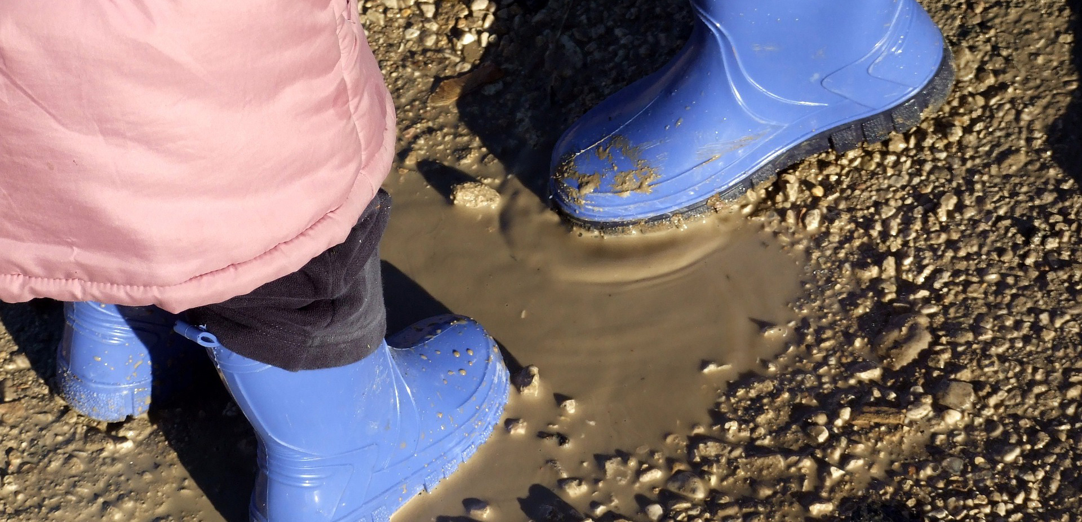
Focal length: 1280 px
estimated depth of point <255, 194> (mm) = 400
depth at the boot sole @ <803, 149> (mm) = 595
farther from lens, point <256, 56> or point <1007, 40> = point <1007, 40>
